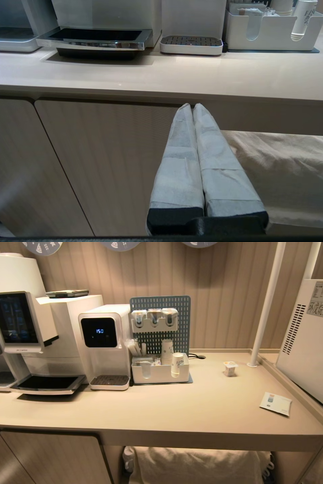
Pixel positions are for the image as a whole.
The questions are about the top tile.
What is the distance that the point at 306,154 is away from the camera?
73.6cm

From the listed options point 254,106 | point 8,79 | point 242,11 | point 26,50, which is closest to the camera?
point 254,106

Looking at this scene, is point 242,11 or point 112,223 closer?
point 242,11

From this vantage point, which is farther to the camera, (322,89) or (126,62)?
(126,62)

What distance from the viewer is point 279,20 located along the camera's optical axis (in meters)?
0.61

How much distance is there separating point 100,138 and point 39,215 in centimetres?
58.1

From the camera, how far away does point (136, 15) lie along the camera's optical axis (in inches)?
25.30

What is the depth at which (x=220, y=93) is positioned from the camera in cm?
47.0

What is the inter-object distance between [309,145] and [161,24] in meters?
0.67

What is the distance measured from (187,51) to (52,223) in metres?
0.89

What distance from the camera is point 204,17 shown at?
66.7 centimetres

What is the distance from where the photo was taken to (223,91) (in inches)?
18.68

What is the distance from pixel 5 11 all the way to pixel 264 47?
86.8 cm

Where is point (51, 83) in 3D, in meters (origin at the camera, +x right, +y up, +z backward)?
(-0.260, 0.090, -0.530)

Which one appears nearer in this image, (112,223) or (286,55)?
(286,55)

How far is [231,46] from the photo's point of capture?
66.8 cm

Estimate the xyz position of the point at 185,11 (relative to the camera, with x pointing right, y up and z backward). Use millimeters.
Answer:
(73, 336, -664)

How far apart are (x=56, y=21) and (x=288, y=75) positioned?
2.397ft

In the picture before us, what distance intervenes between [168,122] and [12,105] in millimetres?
392

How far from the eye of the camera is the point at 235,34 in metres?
0.65

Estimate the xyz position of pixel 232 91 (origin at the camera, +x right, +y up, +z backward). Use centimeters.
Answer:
(15.7, 6.4, -47.4)

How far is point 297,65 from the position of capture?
23.07 inches

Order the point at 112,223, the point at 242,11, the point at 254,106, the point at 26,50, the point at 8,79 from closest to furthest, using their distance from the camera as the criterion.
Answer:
the point at 254,106 < the point at 8,79 < the point at 242,11 < the point at 26,50 < the point at 112,223
